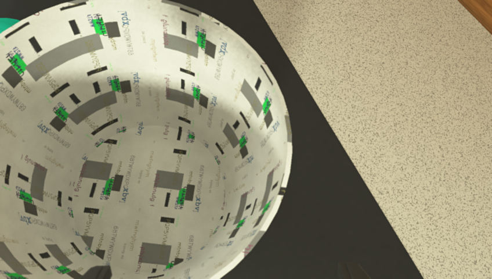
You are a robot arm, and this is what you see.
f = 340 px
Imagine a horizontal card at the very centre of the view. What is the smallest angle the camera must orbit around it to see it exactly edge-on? 66°
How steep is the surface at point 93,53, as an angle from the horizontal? 87°
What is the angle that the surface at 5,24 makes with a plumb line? 64°
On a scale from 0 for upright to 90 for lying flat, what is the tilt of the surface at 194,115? 12°
